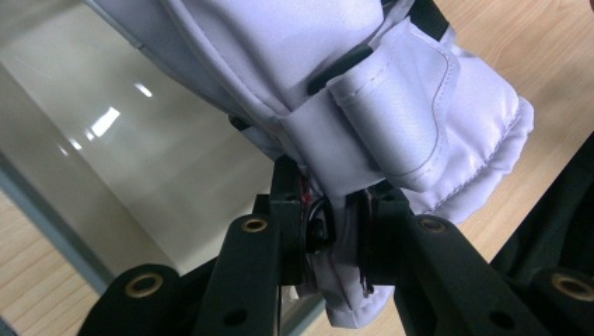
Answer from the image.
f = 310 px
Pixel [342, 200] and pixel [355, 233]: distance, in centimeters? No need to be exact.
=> 1 centimetre
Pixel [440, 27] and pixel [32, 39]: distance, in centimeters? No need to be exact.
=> 24 centimetres
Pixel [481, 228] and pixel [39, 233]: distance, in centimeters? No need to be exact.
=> 34 centimetres
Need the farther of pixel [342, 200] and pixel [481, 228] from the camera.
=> pixel [481, 228]
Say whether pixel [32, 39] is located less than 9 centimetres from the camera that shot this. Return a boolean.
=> false
